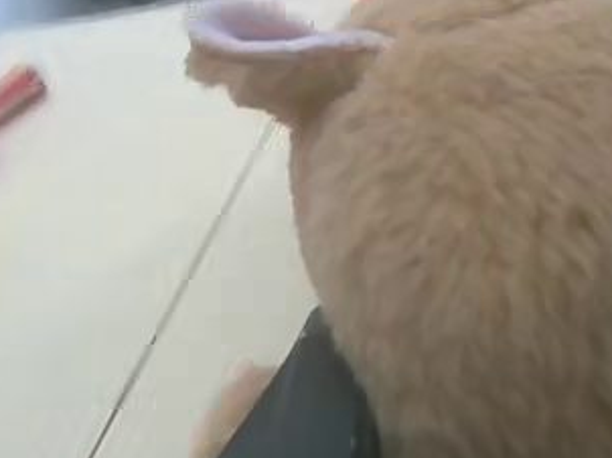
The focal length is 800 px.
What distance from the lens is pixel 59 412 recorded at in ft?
1.24

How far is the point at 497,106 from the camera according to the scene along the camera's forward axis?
0.07m

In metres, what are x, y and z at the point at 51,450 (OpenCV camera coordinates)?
(-0.109, 0.096, 0.359)

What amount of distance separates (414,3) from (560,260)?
3.3 centimetres

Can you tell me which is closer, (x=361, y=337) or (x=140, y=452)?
(x=361, y=337)

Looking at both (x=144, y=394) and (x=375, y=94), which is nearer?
(x=375, y=94)

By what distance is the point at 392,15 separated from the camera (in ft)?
0.26

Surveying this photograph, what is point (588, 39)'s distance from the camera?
0.07 metres

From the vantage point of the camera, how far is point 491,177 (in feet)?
0.21

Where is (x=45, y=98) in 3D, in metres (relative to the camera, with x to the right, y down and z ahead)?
(-0.219, -0.111, 0.717)

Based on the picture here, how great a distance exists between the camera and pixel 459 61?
0.231 feet

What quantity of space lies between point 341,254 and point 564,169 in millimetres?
20

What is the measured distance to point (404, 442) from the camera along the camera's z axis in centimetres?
6.3

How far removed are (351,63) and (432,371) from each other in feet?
0.10

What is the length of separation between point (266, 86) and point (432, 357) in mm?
31

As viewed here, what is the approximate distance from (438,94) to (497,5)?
13mm

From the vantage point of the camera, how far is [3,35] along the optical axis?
2.835 ft

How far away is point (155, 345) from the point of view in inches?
15.57

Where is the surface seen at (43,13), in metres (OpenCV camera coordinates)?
(-0.278, -0.232, 0.906)

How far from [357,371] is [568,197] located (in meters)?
0.02
